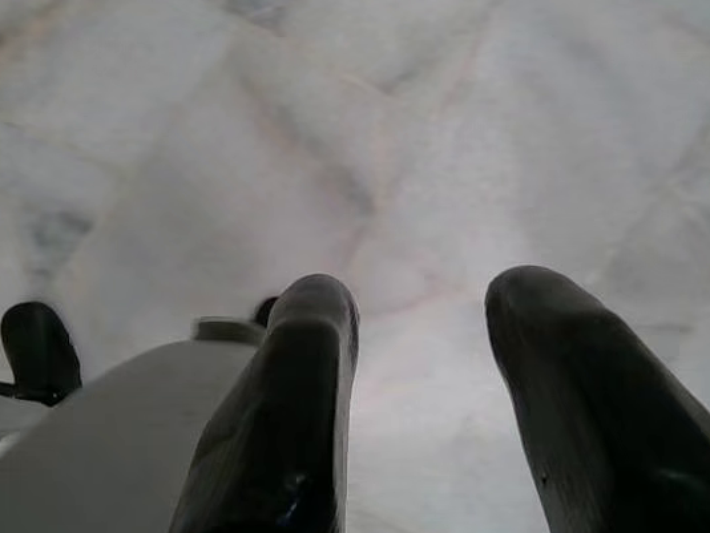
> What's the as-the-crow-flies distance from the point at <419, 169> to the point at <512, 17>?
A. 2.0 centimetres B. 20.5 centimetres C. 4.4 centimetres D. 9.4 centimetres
B
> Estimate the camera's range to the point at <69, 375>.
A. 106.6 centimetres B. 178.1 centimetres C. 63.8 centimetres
C
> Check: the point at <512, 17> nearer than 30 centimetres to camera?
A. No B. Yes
A
